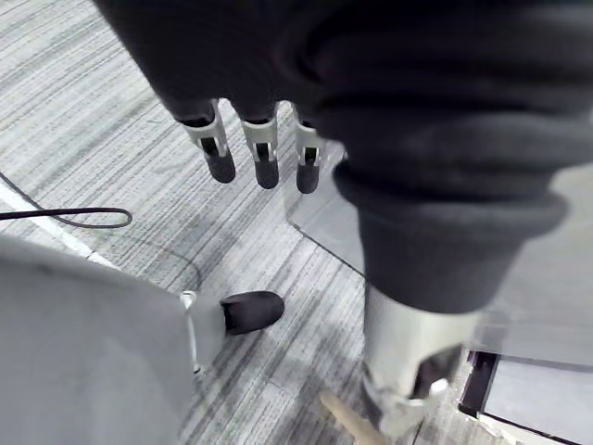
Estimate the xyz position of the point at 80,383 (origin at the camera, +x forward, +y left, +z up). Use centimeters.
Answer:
(13.2, 10.7, -7.2)

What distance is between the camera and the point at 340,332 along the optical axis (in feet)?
1.777

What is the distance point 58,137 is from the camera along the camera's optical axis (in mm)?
488

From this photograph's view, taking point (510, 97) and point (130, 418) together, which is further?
point (130, 418)

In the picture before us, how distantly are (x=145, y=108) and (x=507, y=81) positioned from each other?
2.118ft

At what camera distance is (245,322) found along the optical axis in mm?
450

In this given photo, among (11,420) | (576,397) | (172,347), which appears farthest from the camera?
(576,397)

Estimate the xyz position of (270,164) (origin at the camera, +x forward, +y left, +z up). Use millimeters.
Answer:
(158, 19, 38)

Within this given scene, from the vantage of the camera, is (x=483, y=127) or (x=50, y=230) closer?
(x=483, y=127)

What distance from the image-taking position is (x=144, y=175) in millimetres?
511

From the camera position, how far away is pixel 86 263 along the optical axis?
0.155m

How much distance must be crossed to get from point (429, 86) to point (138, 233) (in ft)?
1.776

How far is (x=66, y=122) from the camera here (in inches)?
19.57

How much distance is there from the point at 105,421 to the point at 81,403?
0.061 feet

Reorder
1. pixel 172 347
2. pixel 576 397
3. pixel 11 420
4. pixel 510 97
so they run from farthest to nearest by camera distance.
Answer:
pixel 576 397 > pixel 172 347 > pixel 11 420 > pixel 510 97

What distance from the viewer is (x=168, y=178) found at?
52.2 centimetres

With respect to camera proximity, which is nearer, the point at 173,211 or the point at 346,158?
the point at 346,158

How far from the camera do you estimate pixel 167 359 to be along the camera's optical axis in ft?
0.647

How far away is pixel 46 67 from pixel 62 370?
647 millimetres

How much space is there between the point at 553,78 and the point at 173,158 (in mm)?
586

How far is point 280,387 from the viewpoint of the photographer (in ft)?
1.603

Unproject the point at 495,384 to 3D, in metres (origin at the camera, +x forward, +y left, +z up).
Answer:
(0.558, -0.385, -0.306)

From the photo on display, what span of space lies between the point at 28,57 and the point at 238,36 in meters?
0.736
